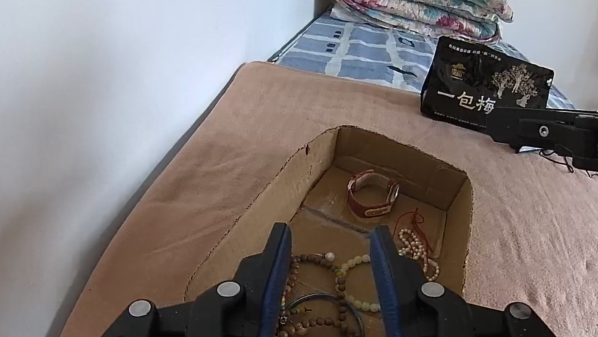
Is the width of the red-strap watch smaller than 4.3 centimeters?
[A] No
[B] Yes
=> A
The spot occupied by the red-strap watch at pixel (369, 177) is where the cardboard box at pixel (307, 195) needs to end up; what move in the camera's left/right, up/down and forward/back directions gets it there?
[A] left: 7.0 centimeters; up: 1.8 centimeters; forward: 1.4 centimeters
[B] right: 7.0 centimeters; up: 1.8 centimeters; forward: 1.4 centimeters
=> B
